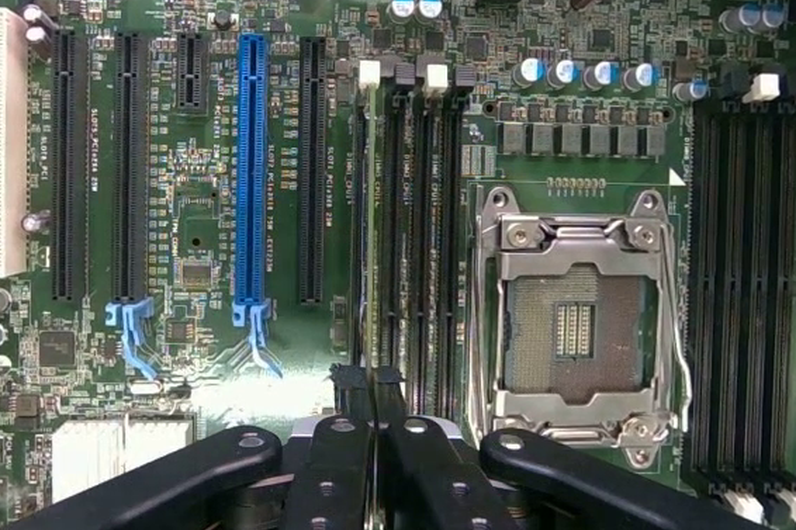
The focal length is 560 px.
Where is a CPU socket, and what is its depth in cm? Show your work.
Pixel: (575, 347)
Endpoints: (468, 324), (678, 329)
Span in pixels = sqrt((678 - 468)^2 + (329 - 324)^2) = 210 px
True span: about 7.7 cm
Depth = focal length * true span / span in pixels = 560 * 7.7 / 210 = 20.5 cm
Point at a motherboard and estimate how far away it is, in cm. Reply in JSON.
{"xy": [251, 160], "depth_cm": 19.1}
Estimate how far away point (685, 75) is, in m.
0.201
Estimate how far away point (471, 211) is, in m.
0.199
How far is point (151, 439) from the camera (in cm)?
18.7
